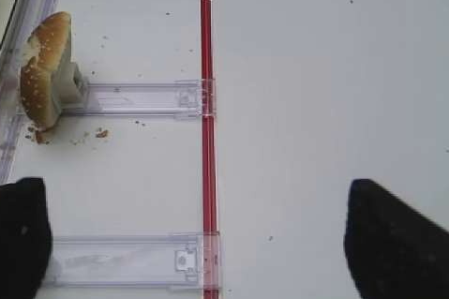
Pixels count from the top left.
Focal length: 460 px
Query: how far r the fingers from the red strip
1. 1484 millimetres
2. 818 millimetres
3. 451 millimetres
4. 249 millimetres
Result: 4
